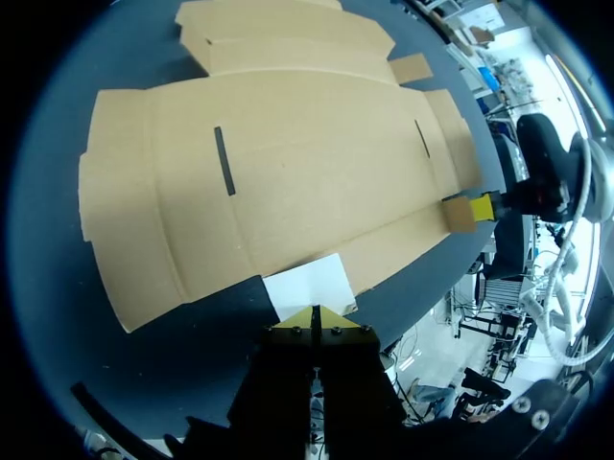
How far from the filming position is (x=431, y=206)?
17.5 cm

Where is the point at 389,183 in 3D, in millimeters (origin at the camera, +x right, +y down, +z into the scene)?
(58, -43, 150)

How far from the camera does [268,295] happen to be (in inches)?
4.30

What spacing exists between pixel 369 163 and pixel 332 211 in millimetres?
52

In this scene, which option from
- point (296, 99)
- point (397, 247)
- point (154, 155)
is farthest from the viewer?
point (397, 247)

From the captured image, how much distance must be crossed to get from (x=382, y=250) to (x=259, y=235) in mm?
89

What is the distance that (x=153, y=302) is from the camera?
0.08 meters

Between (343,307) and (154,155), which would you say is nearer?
(154,155)

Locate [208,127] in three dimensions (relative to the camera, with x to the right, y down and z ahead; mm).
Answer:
(-64, -65, 95)

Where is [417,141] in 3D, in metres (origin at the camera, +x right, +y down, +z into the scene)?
(0.105, -0.099, 0.172)

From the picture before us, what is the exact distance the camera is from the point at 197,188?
3.69 inches

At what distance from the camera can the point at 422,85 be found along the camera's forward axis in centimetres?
19.5

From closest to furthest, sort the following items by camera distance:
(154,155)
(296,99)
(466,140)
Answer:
(154,155) → (296,99) → (466,140)

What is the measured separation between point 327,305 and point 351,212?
63mm

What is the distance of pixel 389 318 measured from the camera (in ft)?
0.49

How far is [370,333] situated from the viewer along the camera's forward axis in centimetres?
7.7

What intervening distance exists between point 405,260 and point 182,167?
0.565ft

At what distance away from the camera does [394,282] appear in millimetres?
151

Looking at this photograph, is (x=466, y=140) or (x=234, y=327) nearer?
(x=234, y=327)

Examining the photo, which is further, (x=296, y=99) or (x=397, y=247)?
(x=397, y=247)

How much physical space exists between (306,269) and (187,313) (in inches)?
2.97

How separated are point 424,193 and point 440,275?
8.8 cm

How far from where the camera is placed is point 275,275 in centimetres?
11.1
